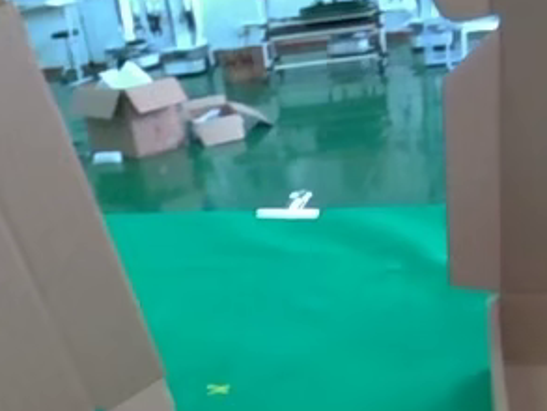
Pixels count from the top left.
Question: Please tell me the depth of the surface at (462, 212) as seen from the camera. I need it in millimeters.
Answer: Estimated at 421 millimeters.

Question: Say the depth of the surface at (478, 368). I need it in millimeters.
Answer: Looks like 519 millimeters.

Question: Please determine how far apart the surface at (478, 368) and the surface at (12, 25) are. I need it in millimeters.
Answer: approx 374 millimeters

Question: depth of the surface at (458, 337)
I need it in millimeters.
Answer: Around 569 millimeters.

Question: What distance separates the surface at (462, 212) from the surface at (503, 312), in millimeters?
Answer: It comes to 83 millimeters.

